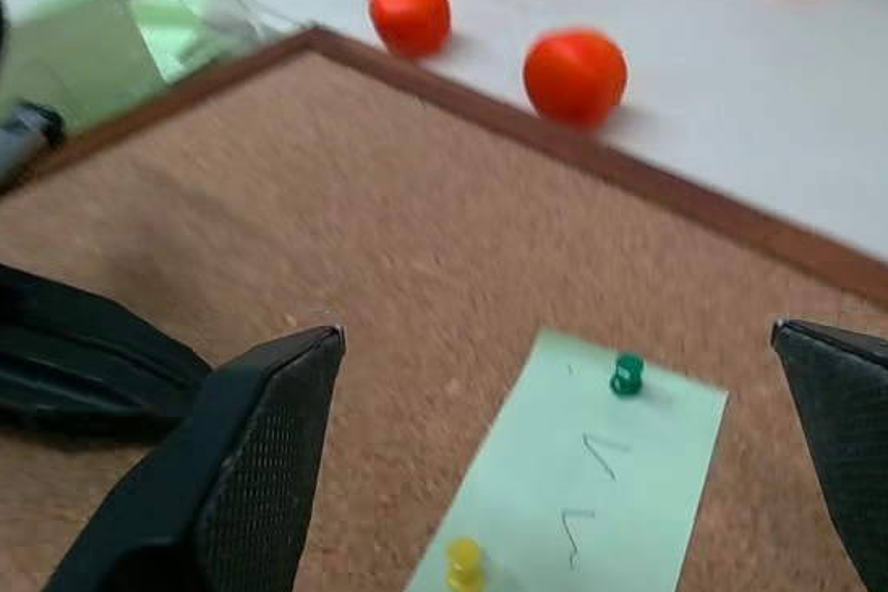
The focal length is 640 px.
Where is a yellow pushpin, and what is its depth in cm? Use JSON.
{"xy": [465, 579], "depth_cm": 12.9}
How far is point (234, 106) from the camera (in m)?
0.264
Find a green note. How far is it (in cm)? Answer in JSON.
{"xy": [577, 458], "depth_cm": 15.0}
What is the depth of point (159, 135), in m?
0.251
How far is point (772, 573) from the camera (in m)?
0.130
